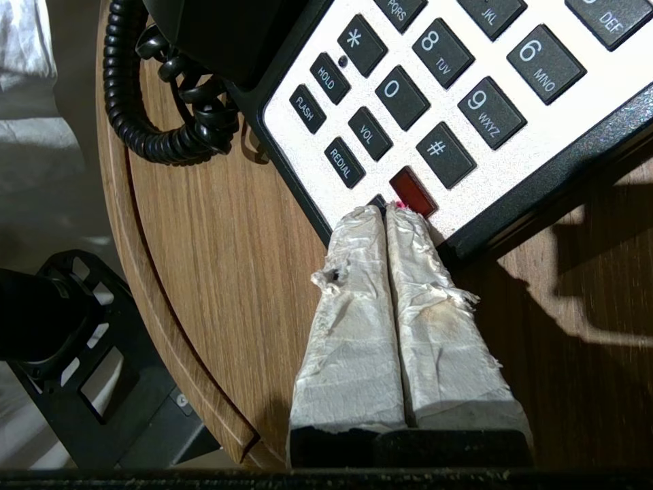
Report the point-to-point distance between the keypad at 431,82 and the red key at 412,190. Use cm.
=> 2.9 cm
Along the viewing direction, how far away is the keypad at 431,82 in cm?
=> 11.3 cm
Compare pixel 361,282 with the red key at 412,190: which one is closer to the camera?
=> pixel 361,282
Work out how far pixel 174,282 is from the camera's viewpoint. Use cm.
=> 24.0 cm
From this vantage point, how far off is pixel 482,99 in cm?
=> 10.5 cm
